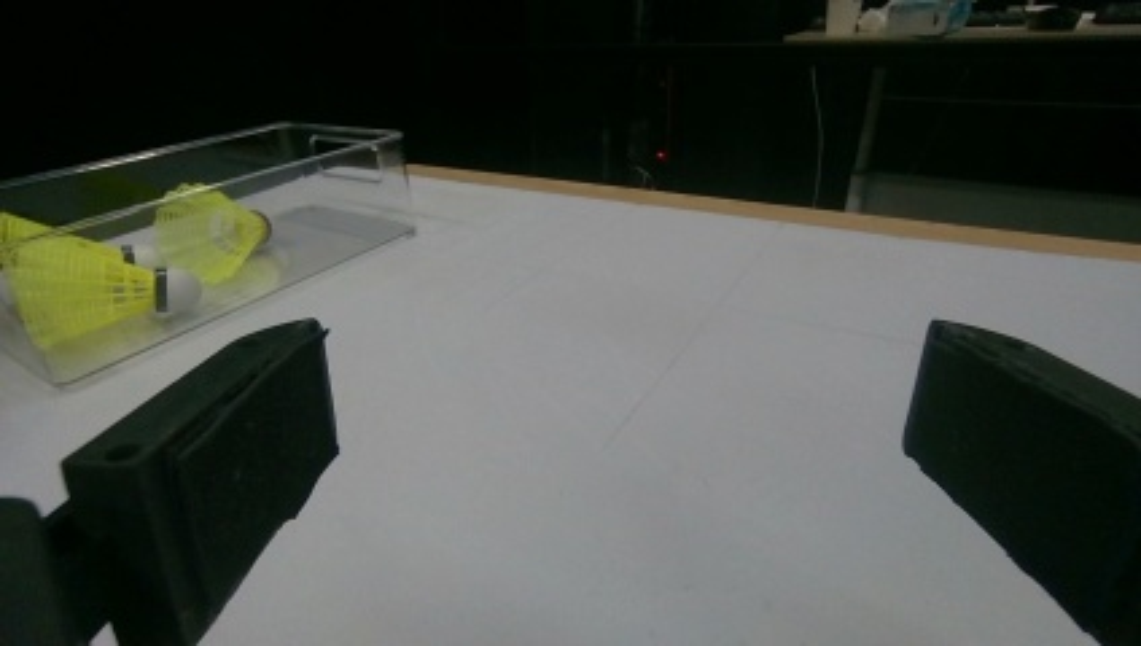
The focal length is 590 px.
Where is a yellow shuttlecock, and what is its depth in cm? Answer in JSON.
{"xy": [211, 232], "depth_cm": 32.4}
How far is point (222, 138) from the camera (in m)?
0.46
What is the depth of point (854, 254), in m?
0.38
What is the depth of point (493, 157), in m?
1.50
